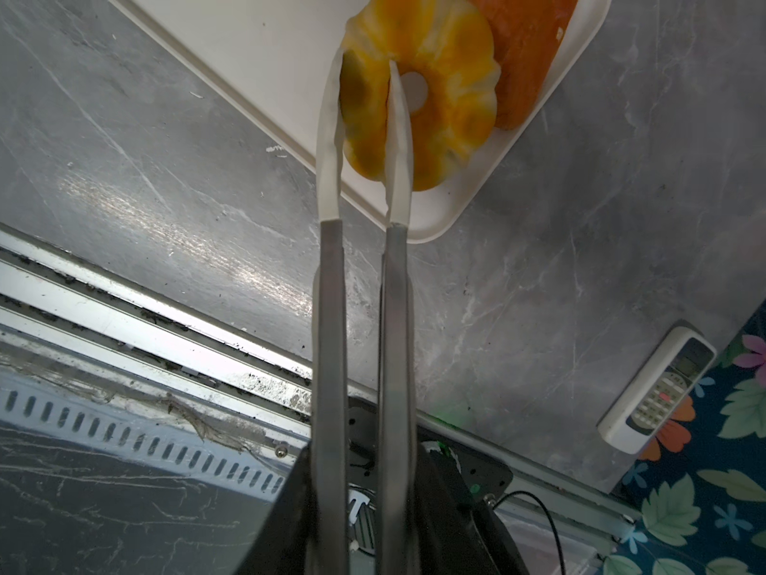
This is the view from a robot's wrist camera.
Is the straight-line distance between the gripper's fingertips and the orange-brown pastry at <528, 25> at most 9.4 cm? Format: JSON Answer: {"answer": false}
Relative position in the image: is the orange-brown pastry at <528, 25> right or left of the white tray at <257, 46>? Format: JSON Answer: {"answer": "right"}
